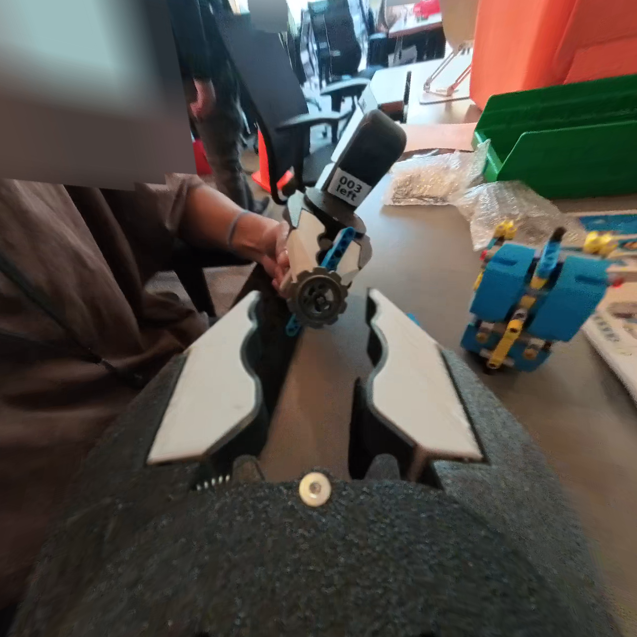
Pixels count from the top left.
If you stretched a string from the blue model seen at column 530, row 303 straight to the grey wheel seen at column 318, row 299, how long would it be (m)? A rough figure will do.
Just about 0.15 m.

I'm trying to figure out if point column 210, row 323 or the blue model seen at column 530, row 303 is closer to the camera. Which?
The blue model seen at column 530, row 303 is closest.

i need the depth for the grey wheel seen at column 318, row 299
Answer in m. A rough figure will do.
Somewhere near 0.17 m.

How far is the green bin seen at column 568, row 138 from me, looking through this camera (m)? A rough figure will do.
It's about 0.35 m away.

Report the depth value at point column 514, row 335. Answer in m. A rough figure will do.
It's about 0.20 m away.

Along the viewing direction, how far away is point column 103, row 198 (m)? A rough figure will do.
The depth is 0.31 m.

